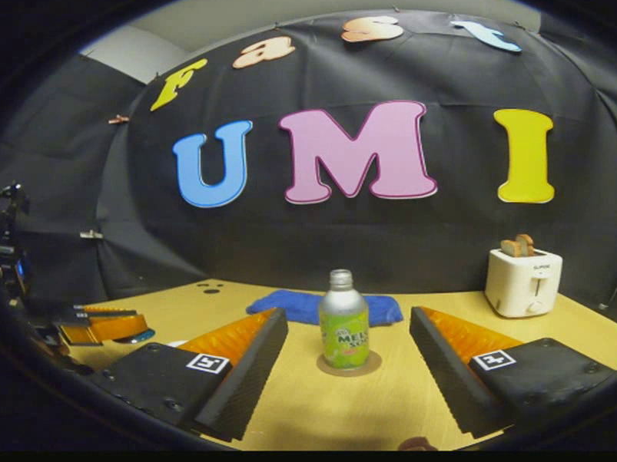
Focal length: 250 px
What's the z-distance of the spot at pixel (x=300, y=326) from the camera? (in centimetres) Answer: 50.1
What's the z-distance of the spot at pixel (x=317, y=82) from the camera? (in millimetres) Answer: 552
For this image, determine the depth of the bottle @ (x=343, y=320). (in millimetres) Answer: 288
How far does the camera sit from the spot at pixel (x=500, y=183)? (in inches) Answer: 17.7
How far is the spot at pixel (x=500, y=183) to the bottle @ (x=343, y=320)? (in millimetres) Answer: 531
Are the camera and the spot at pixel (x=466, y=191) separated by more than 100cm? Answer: Nope
